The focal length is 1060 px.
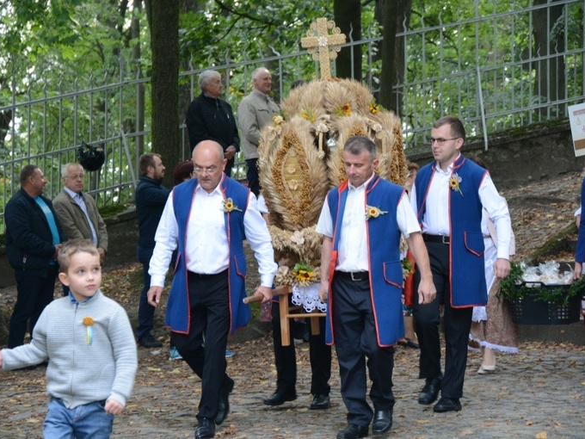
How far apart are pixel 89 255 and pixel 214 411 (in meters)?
2.10

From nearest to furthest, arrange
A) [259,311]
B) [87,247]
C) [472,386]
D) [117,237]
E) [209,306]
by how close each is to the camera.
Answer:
1. [87,247]
2. [209,306]
3. [472,386]
4. [259,311]
5. [117,237]

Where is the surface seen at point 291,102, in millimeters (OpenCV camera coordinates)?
(-10, -915, 8227)

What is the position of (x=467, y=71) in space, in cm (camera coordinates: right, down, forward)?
(258, -217, 1554)

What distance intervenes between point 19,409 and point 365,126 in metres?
3.61

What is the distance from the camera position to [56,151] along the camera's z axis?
14.5 metres

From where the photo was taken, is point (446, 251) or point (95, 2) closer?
point (446, 251)

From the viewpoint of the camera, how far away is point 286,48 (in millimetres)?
18673

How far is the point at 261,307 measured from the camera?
8.17 m

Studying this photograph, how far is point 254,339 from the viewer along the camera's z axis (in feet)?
37.7

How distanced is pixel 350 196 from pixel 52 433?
8.94ft

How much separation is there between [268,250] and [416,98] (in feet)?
28.5

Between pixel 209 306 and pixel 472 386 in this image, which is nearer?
pixel 209 306

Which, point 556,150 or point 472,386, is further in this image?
point 556,150

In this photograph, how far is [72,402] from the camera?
5.34 m

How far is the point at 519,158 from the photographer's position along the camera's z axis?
15.8 metres

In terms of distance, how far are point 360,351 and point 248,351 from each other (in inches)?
163

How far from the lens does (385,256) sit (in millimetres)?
6946

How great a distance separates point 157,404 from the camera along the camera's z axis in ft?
27.9

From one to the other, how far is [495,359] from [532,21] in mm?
7979

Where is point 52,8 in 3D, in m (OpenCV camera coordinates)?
(-3.58, -3.15, 15.75)

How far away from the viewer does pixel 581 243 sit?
9.14m

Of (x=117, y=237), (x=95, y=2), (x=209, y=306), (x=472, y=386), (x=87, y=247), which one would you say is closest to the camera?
(x=87, y=247)
